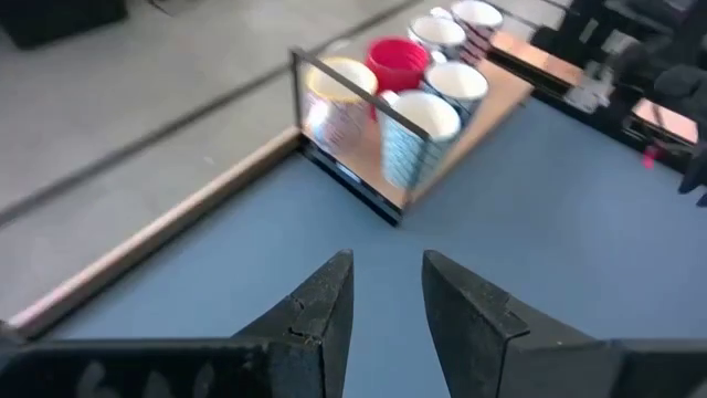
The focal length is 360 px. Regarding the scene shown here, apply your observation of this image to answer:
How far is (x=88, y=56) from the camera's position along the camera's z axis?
6.568 feet

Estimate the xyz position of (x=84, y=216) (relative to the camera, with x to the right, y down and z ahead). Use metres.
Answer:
(-1.090, 0.056, 1.420)

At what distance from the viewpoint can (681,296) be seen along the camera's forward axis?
48.9 centimetres

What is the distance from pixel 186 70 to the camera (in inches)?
79.62

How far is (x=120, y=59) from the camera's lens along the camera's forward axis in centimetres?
201.9

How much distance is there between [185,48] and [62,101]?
0.71 m

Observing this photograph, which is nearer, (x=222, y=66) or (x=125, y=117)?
(x=125, y=117)

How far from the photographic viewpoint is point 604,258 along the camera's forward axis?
20.22 inches

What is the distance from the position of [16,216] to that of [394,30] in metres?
2.35

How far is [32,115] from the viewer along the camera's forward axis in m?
1.71

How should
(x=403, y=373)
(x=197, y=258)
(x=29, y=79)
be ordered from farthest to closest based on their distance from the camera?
(x=29, y=79) > (x=197, y=258) > (x=403, y=373)

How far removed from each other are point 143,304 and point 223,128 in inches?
59.28

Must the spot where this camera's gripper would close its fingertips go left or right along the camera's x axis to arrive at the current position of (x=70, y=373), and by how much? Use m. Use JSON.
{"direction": "left", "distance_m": 0.039}

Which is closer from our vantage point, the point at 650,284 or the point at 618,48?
the point at 650,284

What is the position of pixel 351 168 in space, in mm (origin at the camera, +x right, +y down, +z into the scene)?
(-7, -47, 504)

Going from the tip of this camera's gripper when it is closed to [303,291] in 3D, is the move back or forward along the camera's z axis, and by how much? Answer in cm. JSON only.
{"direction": "back", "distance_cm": 3.2}

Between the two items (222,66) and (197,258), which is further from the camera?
(222,66)

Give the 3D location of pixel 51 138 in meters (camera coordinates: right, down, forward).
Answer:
(-1.408, -0.292, 1.633)

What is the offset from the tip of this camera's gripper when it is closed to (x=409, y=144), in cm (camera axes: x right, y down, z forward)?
(4.9, -8.5, 29.6)

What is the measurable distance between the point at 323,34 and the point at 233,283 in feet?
7.57

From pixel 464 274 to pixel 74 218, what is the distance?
1.75 metres

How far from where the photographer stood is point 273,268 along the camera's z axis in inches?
17.96

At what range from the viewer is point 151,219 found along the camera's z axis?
1433 mm

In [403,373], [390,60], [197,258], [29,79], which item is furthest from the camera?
[29,79]

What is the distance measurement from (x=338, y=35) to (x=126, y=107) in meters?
1.36

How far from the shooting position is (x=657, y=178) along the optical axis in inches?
24.44

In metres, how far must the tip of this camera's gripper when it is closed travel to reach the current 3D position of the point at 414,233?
0.40
